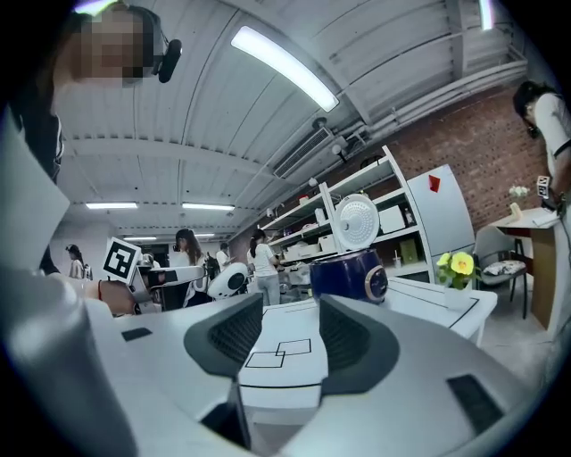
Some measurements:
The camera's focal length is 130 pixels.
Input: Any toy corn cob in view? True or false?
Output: false
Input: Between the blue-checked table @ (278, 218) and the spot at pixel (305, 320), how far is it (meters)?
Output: I can't tell, because I don't see any blue-checked table.
